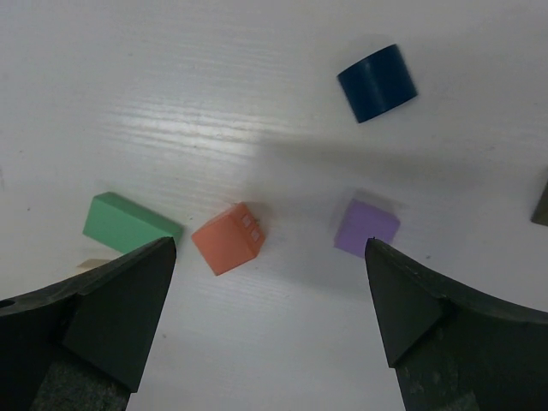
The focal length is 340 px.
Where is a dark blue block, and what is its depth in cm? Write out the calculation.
Position in the image: (378, 85)
Edge pixels: (347, 97), (407, 69)
Apparent size = sqrt((407 - 347)**2 + (97 - 69)**2) = 66 px
Actual size ~ 3.4 cm
Distance = focal length * actual size / apparent size = 340 * 3.4 / 66 = 17.5 cm
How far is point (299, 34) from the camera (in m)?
0.19
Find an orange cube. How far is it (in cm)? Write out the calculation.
Position in the image: (229, 240)
Edge pixels: (203, 256), (256, 224)
Apparent size = sqrt((256 - 203)**2 + (256 - 224)**2) = 62 px
Actual size ~ 3.8 cm
Distance = focal length * actual size / apparent size = 340 * 3.8 / 62 = 20.8 cm
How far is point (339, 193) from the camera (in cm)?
20.9
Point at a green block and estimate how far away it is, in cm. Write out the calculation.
Position in the image: (118, 223)
Edge pixels: (121, 251), (142, 207)
Apparent size = sqrt((142 - 121)**2 + (251 - 207)**2) = 49 px
Actual size ~ 3.2 cm
Distance = focal length * actual size / apparent size = 340 * 3.2 / 49 = 22.2 cm
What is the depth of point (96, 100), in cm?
21.3
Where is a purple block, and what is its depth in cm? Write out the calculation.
Position in the image: (366, 222)
Edge pixels: (342, 221), (390, 241)
Apparent size = sqrt((390 - 342)**2 + (241 - 221)**2) = 52 px
Actual size ~ 3.0 cm
Distance = focal length * actual size / apparent size = 340 * 3.0 / 52 = 19.6 cm
